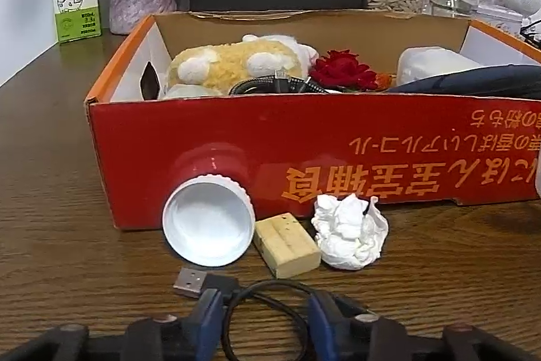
Would moving the white cap @ (208, 222) a bit to the right, as the camera sees it, bring it sideways closer to the crumpled paper ball @ (348, 233)? Answer in JSON.
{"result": "yes"}
Nudge the white cap @ (208, 222) a little leftward in the picture: are the crumpled paper ball @ (348, 233) and the white cap @ (208, 222) then closer together or further apart? Answer in JSON.
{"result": "further apart"}
If a hook dragged the red cardboard box @ (386, 156) horizontally until it reached the nearer side edge of the picture, would it move right or left? Answer in JSON.
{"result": "right"}
Which way should a virtual pan shift the view, right or left, so that the red cardboard box @ (386, 156) drifts toward the edge? Answer in JSON.
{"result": "left"}
